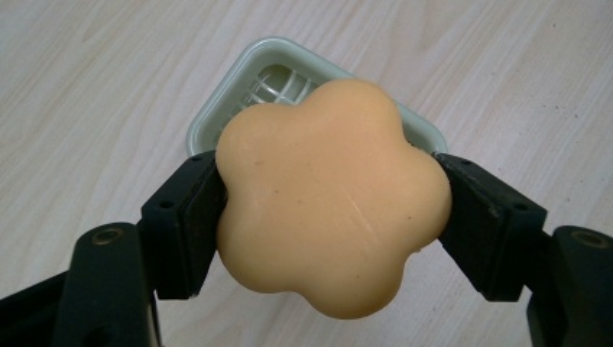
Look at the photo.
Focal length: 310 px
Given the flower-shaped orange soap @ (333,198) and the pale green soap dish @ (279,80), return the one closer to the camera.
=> The flower-shaped orange soap, I think.
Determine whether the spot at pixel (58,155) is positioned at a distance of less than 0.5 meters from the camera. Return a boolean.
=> True
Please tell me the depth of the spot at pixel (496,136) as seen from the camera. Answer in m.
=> Estimated at 0.188 meters.
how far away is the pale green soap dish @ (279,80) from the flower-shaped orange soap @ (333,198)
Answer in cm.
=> About 12.5 centimeters, straight-line.
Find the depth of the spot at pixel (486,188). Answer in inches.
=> That's 3.1 inches.
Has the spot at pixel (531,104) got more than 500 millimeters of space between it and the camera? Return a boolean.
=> False
